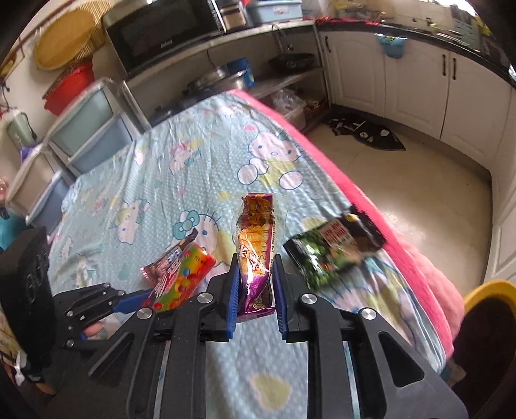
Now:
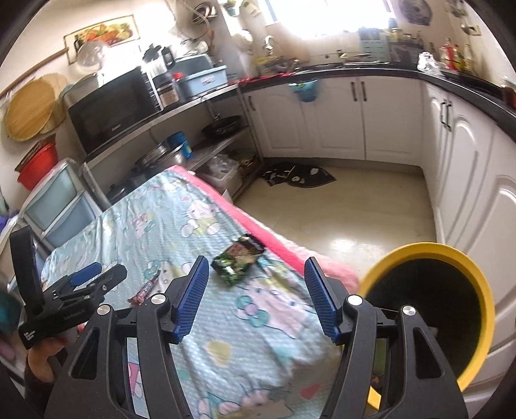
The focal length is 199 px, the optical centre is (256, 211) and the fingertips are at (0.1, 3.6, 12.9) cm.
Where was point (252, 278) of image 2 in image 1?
[349, 286]
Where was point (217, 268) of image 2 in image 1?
[295, 256]
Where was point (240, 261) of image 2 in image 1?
[337, 255]
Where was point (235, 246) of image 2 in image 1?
[333, 225]
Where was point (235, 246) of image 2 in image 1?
[333, 226]
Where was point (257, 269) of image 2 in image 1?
[360, 274]
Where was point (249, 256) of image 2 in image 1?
[353, 251]
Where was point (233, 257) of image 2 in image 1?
[327, 244]
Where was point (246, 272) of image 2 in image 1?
[341, 276]
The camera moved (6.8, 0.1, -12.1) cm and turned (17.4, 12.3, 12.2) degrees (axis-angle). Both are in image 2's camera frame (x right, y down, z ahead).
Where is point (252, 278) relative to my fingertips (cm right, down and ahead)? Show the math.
Match in image 1: (349, 286)
Lens distortion: too large to triangulate
Estimated depth ≈ 25.5 cm
Right of the camera ≈ -0.6 cm
Down from the camera ≈ 8.9 cm
From the fingertips = (right, down, depth) - fingertips = (-0.6, 8.9, 25.5) - (0.1, 3.6, 12.9) = (-0.7, 5.3, 12.6) cm
Between the fingers? no
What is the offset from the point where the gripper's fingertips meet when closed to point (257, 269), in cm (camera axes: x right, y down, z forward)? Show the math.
Match in image 1: (360, 274)
Lens distortion: too large to triangulate
Estimated depth ≈ 26.3 cm
Right of the camera ≈ 0.1 cm
Down from the camera ≈ 7.9 cm
From the fingertips = (right, down, depth) - fingertips = (0.1, 7.9, 26.3) - (0.1, 3.6, 12.9) = (0.0, 4.3, 13.4) cm
Between the fingers? no
